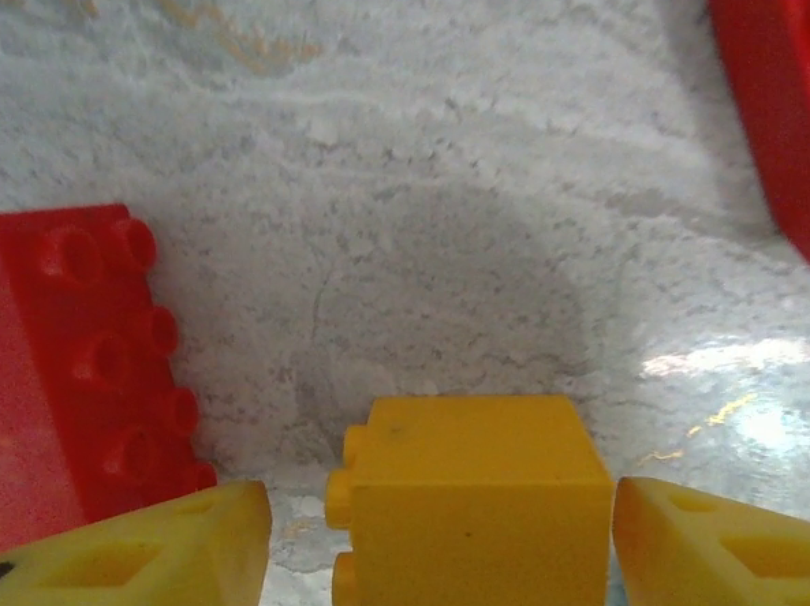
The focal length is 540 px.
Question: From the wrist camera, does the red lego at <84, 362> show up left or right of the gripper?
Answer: Left, no doubt.

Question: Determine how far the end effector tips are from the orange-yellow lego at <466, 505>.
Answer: About 0.018 meters from the orange-yellow lego at <466, 505>.

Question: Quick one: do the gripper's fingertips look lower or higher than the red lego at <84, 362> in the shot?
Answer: In the shot, the gripper's fingertips appear lower than the red lego at <84, 362>.

